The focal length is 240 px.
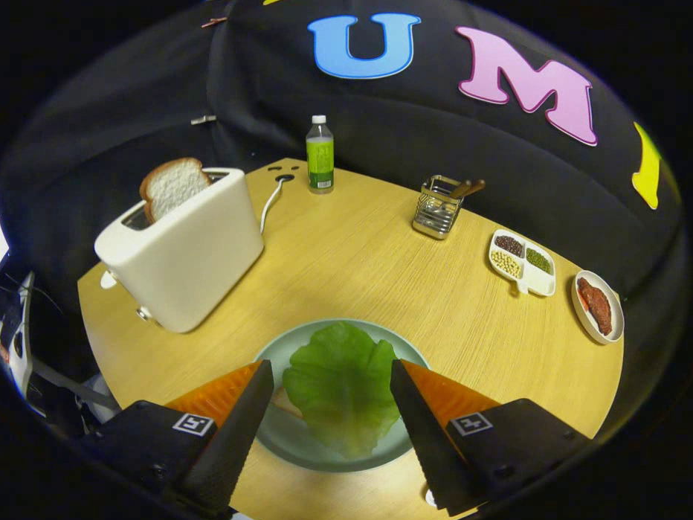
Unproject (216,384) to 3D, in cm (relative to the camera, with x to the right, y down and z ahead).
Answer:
(-6.8, 7.4, 9.9)

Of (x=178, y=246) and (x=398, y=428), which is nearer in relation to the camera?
(x=398, y=428)

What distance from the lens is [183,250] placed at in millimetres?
219

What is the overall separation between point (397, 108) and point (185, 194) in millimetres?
534

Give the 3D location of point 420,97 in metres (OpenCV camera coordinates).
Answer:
(0.180, -0.447, 0.437)

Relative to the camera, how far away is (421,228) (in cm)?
44.0

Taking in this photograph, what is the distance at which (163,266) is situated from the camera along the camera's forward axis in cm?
19.9

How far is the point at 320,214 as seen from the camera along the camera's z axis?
0.492 meters

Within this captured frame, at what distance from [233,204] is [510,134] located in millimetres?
579

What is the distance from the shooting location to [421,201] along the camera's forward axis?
1.393 ft

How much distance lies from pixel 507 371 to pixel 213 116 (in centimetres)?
118.5

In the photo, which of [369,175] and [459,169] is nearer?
[459,169]

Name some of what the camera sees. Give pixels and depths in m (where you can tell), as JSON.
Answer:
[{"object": "bread", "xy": [285, 400], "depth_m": 0.202}, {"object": "leafy greens", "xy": [340, 384]}, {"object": "plate", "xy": [290, 440], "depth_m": 0.166}, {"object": "toaster", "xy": [186, 251], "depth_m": 0.224}]

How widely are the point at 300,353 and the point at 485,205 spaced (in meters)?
0.576

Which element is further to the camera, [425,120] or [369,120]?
[369,120]

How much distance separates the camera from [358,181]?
2.039 ft

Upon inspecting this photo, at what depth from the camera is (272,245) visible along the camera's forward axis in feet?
1.351

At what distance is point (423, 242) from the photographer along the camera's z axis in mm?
431
